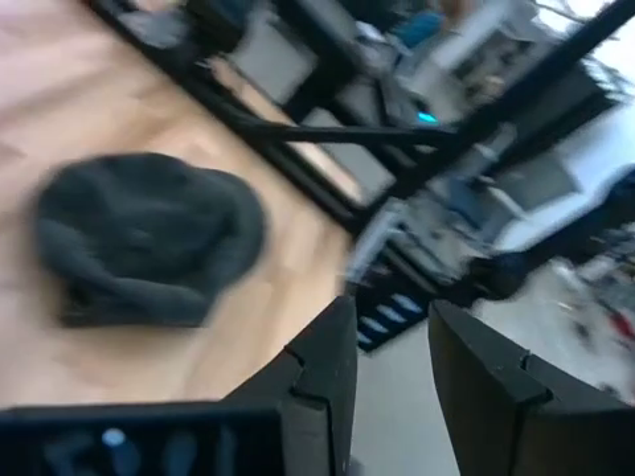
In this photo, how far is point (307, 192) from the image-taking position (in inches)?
30.00

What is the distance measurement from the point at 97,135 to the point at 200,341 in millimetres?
267

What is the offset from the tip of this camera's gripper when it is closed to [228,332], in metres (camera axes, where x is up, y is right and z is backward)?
(-0.084, -0.117, -0.372)

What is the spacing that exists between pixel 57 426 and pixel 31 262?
400mm

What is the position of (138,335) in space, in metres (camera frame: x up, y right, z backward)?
(-0.088, -0.161, -0.404)

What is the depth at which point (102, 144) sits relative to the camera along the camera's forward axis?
20.10 inches

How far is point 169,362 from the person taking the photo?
40.8 cm

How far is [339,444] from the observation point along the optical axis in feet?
0.246

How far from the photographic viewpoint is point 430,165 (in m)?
0.657

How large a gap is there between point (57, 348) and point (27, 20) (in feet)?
1.369

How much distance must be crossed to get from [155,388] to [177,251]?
4.79 inches

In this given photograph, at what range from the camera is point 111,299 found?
0.365m

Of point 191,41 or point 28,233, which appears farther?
point 191,41

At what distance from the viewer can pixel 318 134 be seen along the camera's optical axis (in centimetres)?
69.1

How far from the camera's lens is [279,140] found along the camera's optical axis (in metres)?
0.722

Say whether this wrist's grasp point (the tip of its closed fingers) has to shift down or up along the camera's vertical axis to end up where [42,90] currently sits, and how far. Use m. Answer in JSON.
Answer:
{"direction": "up", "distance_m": 0.181}

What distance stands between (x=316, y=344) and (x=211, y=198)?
402mm

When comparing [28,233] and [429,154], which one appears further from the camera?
[429,154]

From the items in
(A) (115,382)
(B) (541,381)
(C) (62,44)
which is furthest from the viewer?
(C) (62,44)

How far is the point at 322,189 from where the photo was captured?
29.85 inches

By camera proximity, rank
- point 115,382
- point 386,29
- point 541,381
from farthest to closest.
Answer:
point 386,29, point 115,382, point 541,381

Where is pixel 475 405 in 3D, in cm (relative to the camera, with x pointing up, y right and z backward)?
(-3.0, 2.8, -7.4)

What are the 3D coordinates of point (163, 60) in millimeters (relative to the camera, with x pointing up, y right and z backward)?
(263, -226, -658)

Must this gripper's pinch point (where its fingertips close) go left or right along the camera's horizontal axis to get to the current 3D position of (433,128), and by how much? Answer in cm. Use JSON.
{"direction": "right", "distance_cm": 15.3}

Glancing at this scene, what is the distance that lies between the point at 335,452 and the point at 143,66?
70.5 centimetres

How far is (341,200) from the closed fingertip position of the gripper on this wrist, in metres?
0.666

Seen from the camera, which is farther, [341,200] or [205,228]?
[341,200]
